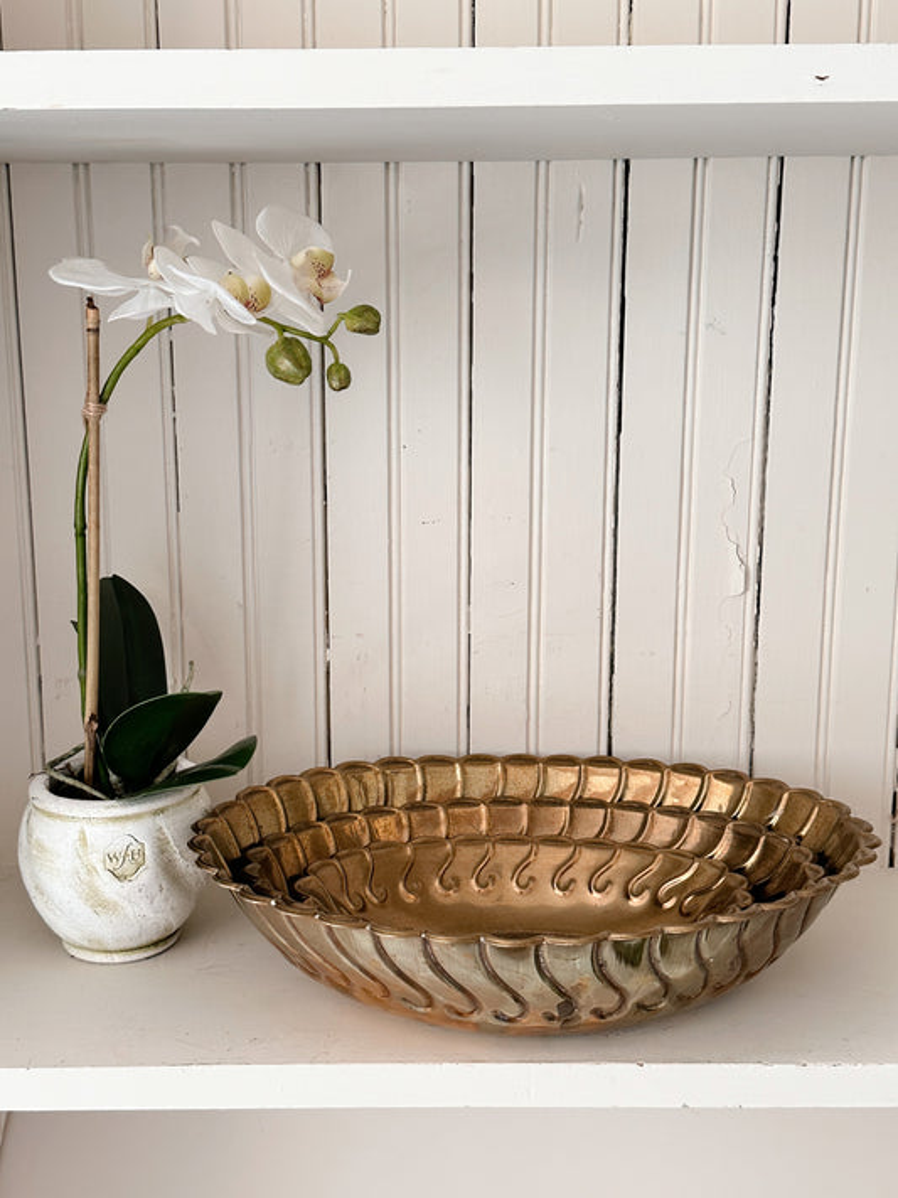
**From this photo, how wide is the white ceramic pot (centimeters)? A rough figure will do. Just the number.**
9

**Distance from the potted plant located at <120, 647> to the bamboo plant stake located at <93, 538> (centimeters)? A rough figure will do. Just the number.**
9

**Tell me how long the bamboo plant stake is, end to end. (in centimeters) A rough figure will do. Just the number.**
24

